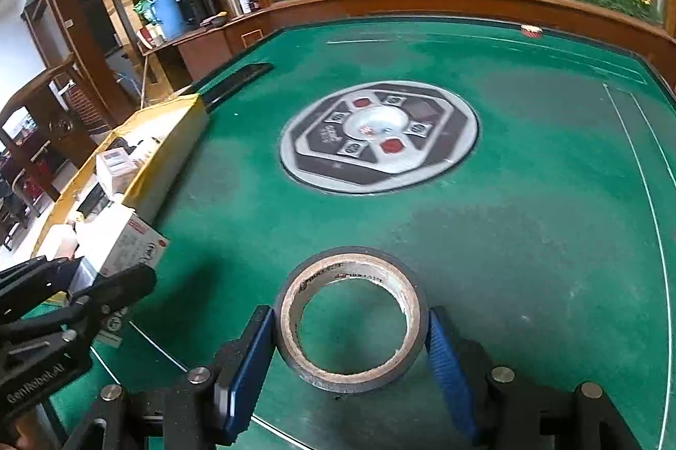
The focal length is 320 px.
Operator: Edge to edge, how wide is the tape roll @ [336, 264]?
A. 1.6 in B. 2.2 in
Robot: B. 2.2 in
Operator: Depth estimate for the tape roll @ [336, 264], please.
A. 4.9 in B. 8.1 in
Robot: A. 4.9 in
